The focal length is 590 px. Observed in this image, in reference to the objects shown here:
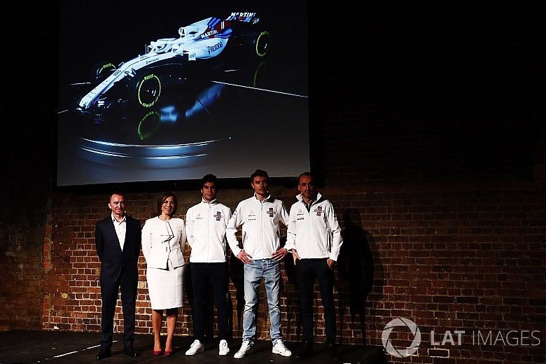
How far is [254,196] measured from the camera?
5406mm

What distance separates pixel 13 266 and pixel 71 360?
2359mm

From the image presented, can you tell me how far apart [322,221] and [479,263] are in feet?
5.05

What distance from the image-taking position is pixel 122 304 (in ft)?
17.6

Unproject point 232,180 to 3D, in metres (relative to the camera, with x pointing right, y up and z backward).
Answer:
(-0.42, 0.02, -6.12)

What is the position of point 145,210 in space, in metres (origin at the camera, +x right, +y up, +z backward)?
(-1.43, -0.32, -6.57)

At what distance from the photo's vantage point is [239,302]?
20.2ft

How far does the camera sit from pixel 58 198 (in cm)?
697

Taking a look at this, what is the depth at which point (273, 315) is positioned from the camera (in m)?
5.15

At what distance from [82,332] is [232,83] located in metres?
3.27

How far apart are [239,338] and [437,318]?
2002mm

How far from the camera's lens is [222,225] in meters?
5.42

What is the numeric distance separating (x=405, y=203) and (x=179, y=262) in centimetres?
224

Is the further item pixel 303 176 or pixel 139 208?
pixel 139 208

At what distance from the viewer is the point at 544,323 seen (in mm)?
5175

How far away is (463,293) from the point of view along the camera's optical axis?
5432mm

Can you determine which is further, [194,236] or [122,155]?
[122,155]

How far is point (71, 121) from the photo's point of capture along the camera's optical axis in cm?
687

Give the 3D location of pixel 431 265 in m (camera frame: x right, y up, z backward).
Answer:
(1.50, -0.79, -5.56)

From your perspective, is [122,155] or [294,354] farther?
[122,155]

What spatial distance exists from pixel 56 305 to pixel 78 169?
162 cm
